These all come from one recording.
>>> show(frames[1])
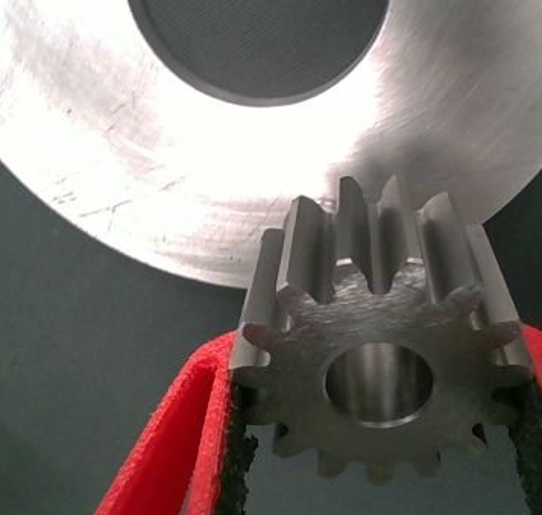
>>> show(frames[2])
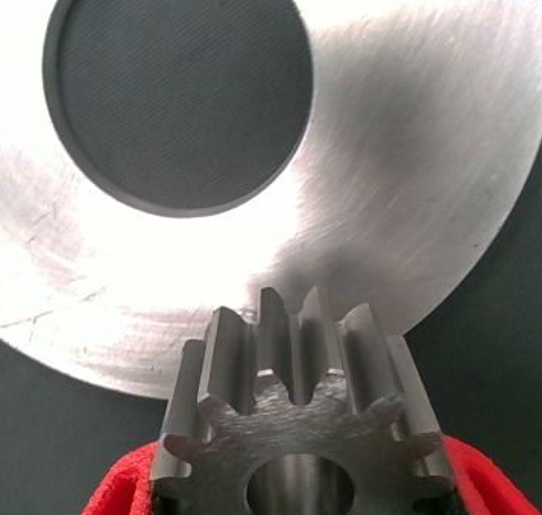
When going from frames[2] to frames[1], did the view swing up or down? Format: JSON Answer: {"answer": "down"}
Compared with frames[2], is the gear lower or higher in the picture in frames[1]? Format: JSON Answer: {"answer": "higher"}
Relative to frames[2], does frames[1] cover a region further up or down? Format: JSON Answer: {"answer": "down"}
